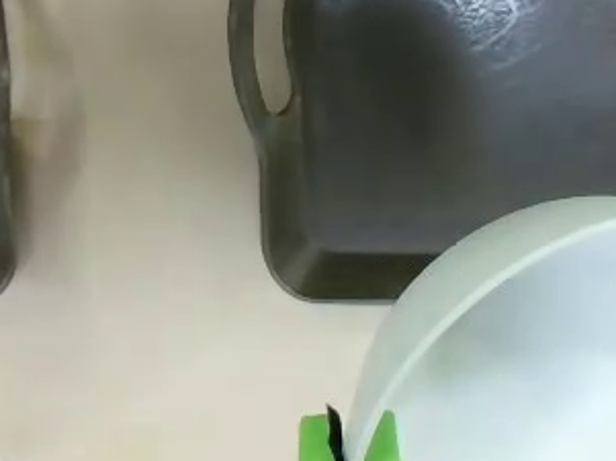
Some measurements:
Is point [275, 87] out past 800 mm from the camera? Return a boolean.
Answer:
false
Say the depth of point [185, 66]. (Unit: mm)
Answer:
The depth is 375 mm.
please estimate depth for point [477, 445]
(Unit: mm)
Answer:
It's 171 mm away.
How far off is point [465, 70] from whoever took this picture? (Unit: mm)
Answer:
Roughly 365 mm from the viewpoint.
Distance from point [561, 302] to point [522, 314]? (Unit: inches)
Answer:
Approximately 0.4 in.
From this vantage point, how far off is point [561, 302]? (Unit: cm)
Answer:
Close to 16.1 cm.
